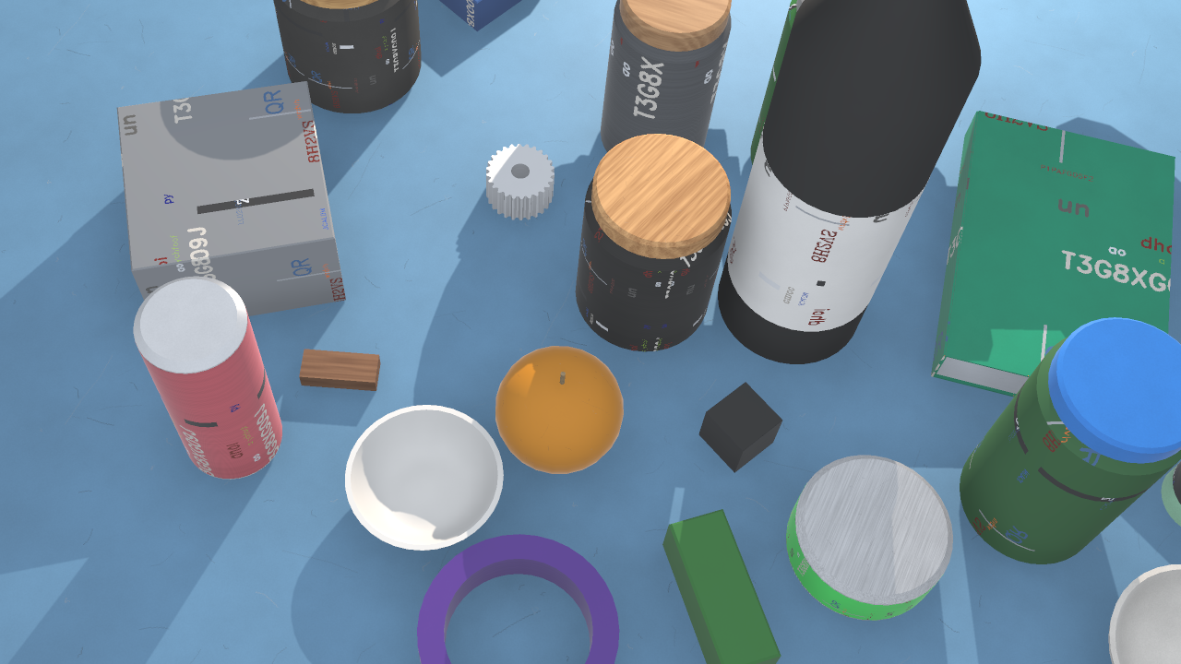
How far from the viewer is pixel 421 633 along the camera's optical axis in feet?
2.238

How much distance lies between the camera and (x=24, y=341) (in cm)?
77.5

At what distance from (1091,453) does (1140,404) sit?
0.032 metres

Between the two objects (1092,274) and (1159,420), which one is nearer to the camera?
(1159,420)

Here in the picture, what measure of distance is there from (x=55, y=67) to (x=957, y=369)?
0.601 meters

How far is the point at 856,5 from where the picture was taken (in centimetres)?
58.3

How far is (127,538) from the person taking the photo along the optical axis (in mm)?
721

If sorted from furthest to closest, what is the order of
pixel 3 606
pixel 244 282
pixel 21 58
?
pixel 21 58 > pixel 244 282 > pixel 3 606

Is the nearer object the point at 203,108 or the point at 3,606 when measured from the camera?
the point at 3,606

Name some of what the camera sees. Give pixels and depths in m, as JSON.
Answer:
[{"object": "jar", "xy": [1077, 442], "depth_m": 0.637}, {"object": "bowl", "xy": [423, 477], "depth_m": 0.745}]

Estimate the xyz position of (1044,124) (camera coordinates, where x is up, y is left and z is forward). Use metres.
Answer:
(0.140, -0.305, 0.904)

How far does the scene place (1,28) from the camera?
2.907 feet

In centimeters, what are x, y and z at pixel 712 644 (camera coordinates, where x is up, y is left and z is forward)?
(-15.9, -6.2, 68.3)

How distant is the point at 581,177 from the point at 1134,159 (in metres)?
0.354

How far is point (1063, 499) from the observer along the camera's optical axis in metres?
0.670

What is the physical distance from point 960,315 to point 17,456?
54.2 cm

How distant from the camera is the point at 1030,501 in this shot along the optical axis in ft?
2.262

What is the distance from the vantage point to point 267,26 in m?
0.902
